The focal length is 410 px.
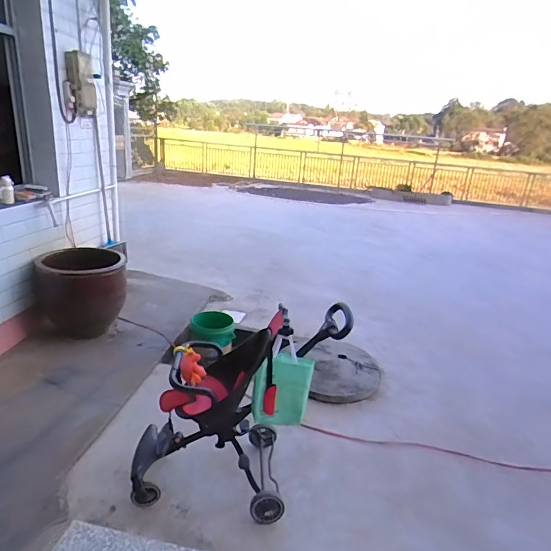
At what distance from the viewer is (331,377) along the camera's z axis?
276.7 cm

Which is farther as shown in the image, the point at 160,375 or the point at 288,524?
the point at 160,375

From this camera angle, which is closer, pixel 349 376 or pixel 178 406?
pixel 178 406

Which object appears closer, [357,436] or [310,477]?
[310,477]

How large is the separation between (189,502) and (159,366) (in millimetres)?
1070

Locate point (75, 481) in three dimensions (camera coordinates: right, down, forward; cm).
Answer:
(-92.5, 95.4, 190.7)

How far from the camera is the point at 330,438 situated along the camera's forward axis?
89.14 inches

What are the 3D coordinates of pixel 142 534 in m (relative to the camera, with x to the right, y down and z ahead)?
(-0.548, 1.063, 1.691)

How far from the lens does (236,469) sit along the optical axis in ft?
6.607

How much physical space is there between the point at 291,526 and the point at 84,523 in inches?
34.07

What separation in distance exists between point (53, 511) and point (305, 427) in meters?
1.255

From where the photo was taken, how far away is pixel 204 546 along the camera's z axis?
169.2 cm

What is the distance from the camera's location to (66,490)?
6.119ft

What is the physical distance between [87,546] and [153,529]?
0.261m

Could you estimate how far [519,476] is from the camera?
196.1cm

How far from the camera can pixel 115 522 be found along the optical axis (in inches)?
68.39

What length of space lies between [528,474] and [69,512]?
208.1 cm

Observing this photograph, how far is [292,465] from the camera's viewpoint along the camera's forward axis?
2.058m

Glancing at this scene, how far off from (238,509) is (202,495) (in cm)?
18.7

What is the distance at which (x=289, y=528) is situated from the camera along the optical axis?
180.8 cm

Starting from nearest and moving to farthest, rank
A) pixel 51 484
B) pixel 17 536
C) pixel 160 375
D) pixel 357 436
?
pixel 17 536, pixel 51 484, pixel 357 436, pixel 160 375

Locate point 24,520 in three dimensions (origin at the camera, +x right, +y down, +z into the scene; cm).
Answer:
(-105.8, 103.2, 173.6)

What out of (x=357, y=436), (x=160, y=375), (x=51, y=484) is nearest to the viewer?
(x=51, y=484)
